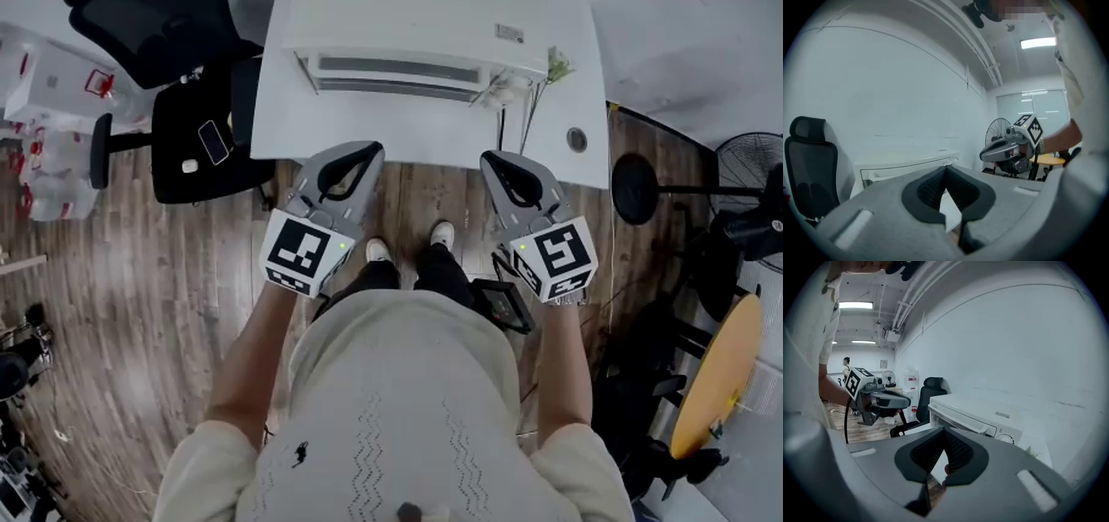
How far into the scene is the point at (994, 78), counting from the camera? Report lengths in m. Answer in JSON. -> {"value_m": 1.75}
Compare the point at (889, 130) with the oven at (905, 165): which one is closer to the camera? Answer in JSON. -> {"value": "oven at (905, 165)"}
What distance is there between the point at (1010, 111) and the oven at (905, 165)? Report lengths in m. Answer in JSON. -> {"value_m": 2.61}
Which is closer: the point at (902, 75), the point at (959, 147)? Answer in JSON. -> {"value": "point at (902, 75)"}
